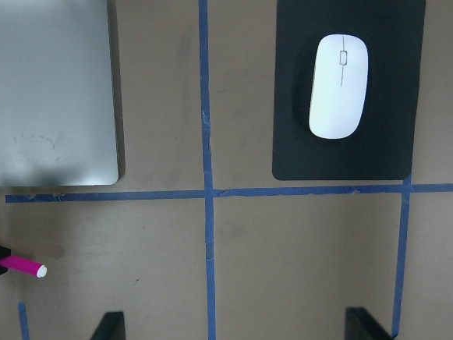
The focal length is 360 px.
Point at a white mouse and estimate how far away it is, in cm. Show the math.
Pixel: (341, 60)
Opposite edges: (333, 138), (345, 34)
Apparent span = sqrt((345 - 333)**2 + (138 - 34)**2) = 105 px
Real span ~ 11.2 cm
Distance from the camera = focal length * real span / apparent span = 360 * 11.2 / 105 = 38.4 cm
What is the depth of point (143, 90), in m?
0.419
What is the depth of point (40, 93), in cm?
41.5
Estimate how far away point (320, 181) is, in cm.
43.5
